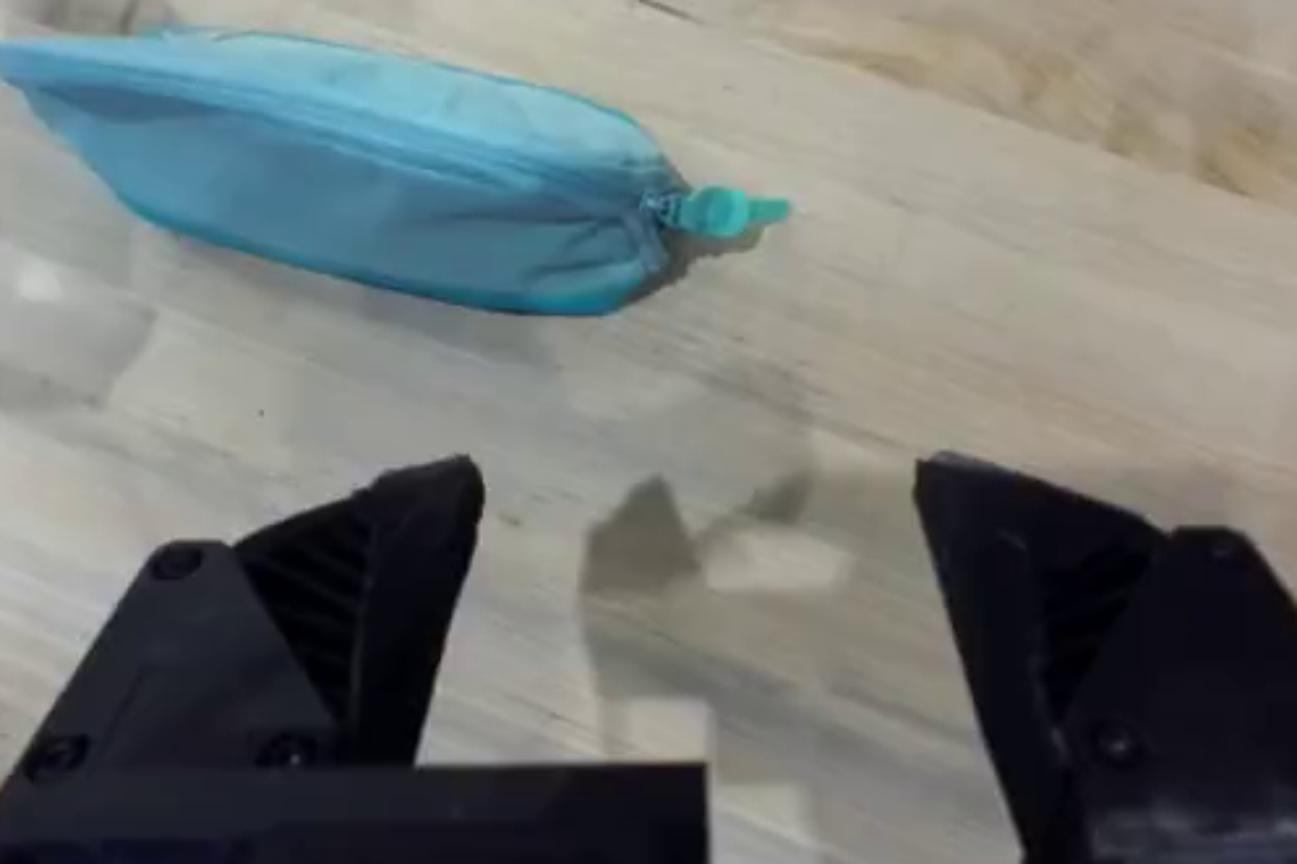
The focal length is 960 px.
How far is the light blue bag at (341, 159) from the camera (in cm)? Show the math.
Real size ≈ 21.1 cm
Edges: (22, 90), (660, 229)
Size in the image = √((660 − 22)² + (229 − 90)²) = 653 px
Distance = focal length × real size ÷ size in the image = 960 × 21.1 ÷ 653 = 31.0 cm
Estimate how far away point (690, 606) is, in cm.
36.0
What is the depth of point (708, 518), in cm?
36.2
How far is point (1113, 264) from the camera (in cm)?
35.6
